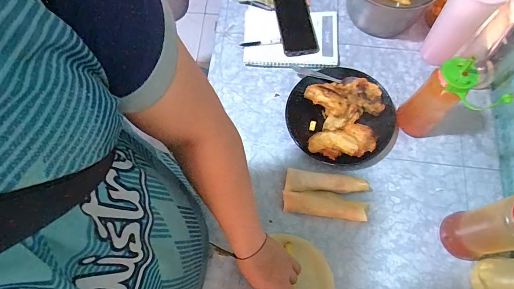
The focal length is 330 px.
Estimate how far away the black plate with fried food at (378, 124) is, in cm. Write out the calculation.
Edge pixels: (284, 117), (396, 117)
Physical span ≈ 22.5 cm
Apparent span = 396 - 284 = 112 px
Distance = focal length * physical span / apparent span = 330 * 22.5 / 112 = 66.3 cm
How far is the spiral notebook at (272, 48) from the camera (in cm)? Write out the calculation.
Edge pixels: (243, 36), (337, 41)
Physical span ≈ 21.4 cm
Apparent span = sqrt((337 - 243)^2 + (41 - 36)^2) = 94 px
Distance = focal length * physical span / apparent span = 330 * 21.4 / 94 = 75.1 cm
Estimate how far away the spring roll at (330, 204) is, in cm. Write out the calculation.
Edge pixels: (282, 198), (367, 210)
Physical span ≈ 16.4 cm
Apparent span = sqrt((367 - 282)^2 + (210 - 198)^2) = 86 px
Distance = focal length * physical span / apparent span = 330 * 16.4 / 86 = 62.9 cm
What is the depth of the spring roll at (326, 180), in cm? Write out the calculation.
Edge pixels: (285, 179), (369, 186)
Physical span ≈ 16.4 cm
Apparent span = sqrt((369 - 285)^2 + (186 - 179)^2) = 84 px
Distance = focal length * physical span / apparent span = 330 * 16.4 / 84 = 64.4 cm
